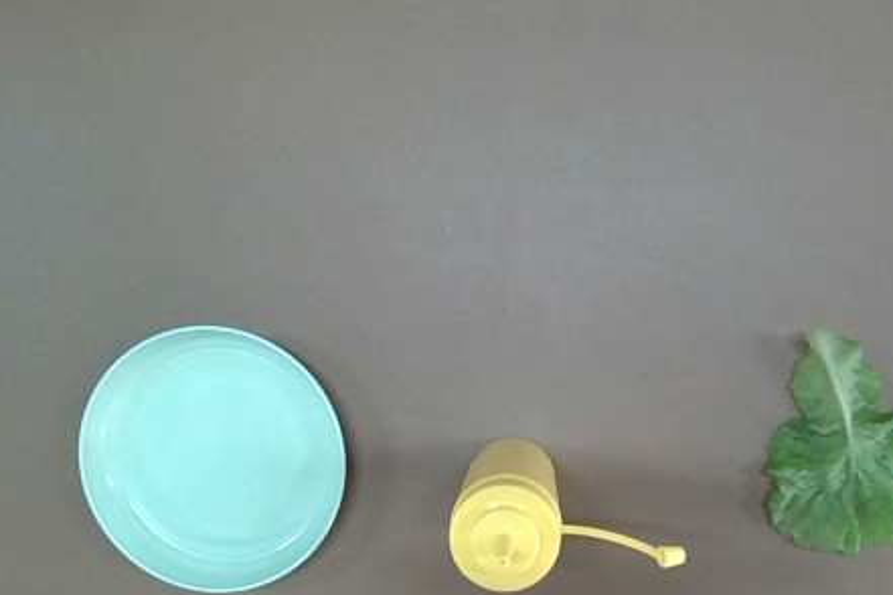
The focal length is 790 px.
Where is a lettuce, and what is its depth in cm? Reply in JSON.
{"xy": [843, 450], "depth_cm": 56.9}
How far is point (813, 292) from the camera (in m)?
0.573
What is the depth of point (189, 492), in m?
0.595
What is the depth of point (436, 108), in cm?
56.5
